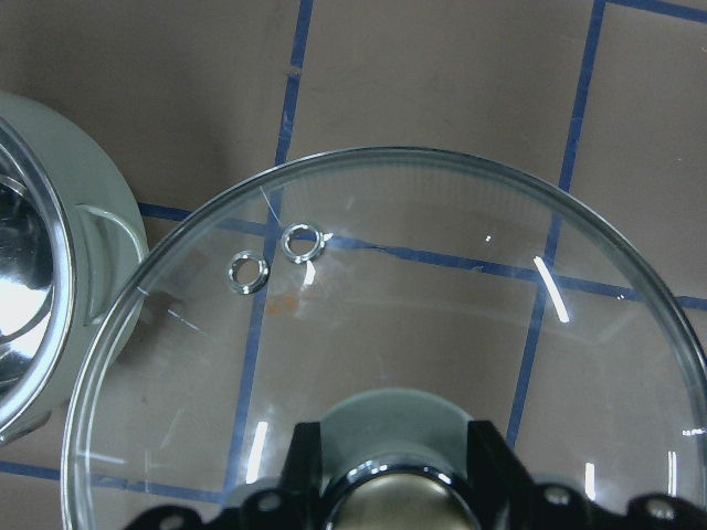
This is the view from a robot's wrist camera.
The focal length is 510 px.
Find the distance between the spot at column 287, row 501 and the camera. Report lengths in m.
Answer: about 0.111m
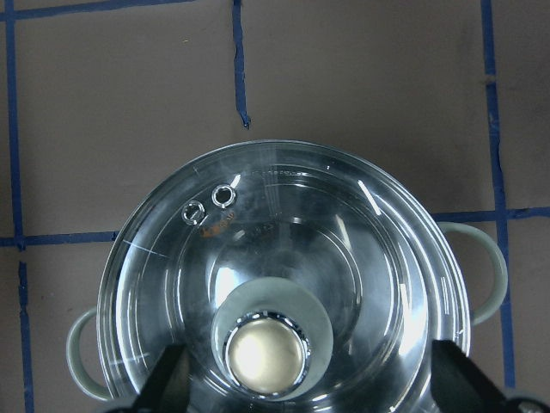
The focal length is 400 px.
Find the distance between the spot at column 340, row 38 and the camera. Report lengths in m.
Answer: about 0.389m
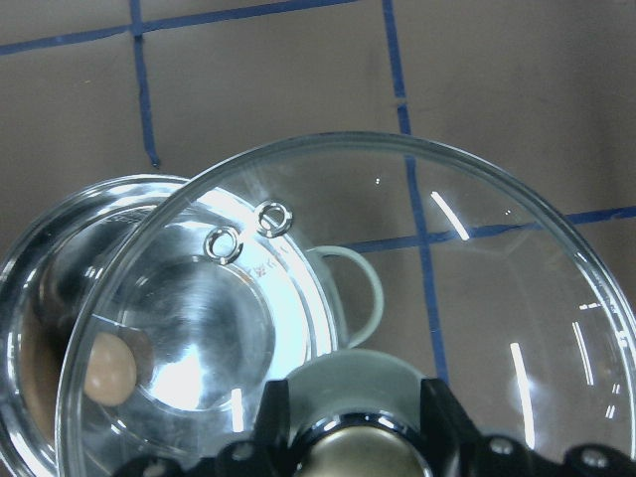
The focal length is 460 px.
Find the distance between the spot at column 28, row 122 and the camera. Report lengths in m.
Answer: about 0.442m
